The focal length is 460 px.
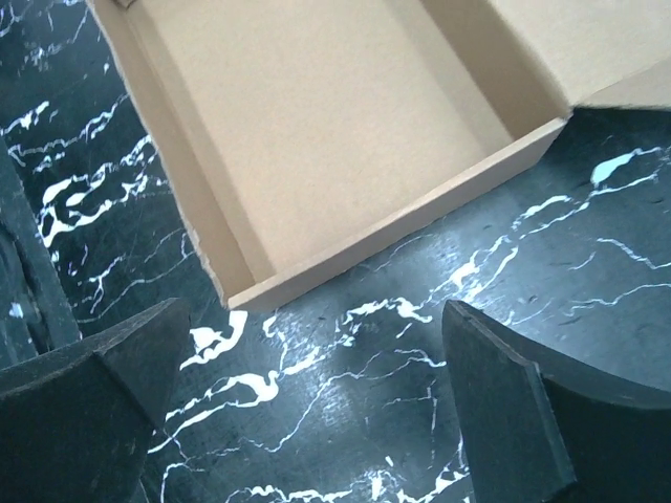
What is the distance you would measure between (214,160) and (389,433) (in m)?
0.20

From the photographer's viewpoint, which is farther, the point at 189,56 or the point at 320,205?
the point at 189,56

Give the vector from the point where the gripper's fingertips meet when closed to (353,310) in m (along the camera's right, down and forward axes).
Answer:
(0.018, 0.016, 0.123)

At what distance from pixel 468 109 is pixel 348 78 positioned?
3.07 inches

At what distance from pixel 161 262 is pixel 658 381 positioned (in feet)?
0.98

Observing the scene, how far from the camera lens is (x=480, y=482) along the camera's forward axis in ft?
0.37

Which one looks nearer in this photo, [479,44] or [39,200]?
[479,44]

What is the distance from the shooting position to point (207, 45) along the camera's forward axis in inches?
12.40

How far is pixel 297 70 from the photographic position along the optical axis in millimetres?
299

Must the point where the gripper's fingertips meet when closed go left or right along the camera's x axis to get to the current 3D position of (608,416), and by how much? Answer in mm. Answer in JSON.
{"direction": "right", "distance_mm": 45}

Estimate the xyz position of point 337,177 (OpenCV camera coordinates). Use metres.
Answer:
(0.001, -0.046, 0.284)

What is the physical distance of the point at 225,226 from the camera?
0.942 feet

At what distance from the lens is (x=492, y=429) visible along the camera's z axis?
0.10m

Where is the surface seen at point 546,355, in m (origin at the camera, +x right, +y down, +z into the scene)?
(0.044, 0.022, 0.094)

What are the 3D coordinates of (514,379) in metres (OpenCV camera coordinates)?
(0.036, 0.026, 0.091)

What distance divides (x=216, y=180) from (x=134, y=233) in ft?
0.22

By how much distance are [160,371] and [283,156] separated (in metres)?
0.19

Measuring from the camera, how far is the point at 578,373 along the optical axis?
0.275 feet

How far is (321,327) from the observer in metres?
0.28

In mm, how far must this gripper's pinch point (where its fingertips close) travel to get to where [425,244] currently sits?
137

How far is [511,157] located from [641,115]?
10.7 cm

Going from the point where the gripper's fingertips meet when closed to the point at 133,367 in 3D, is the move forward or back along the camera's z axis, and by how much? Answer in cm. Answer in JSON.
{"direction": "back", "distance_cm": 4.1}

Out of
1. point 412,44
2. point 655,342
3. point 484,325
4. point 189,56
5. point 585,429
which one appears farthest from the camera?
point 189,56

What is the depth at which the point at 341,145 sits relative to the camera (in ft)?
0.94

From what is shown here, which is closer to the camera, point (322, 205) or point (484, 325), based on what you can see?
point (484, 325)

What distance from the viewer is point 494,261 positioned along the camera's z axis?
0.857 ft

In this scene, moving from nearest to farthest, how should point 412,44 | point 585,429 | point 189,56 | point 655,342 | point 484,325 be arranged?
1. point 585,429
2. point 484,325
3. point 655,342
4. point 412,44
5. point 189,56
